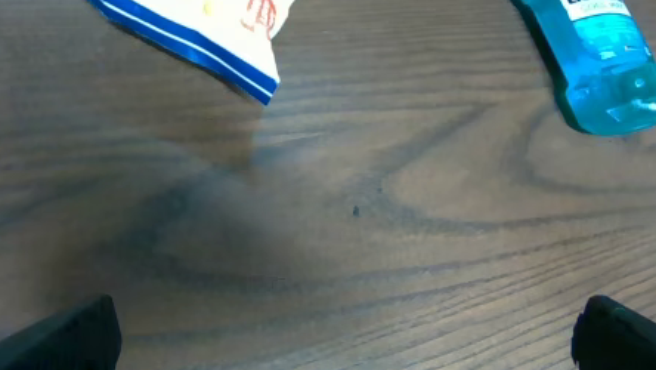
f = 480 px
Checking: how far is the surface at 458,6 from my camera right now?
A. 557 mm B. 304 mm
B.
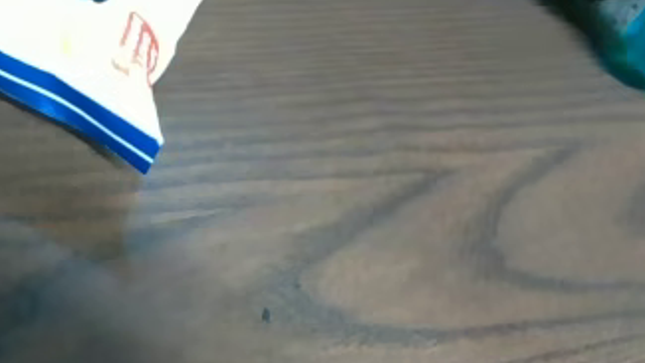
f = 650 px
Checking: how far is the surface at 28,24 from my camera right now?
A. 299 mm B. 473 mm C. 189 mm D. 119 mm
C.
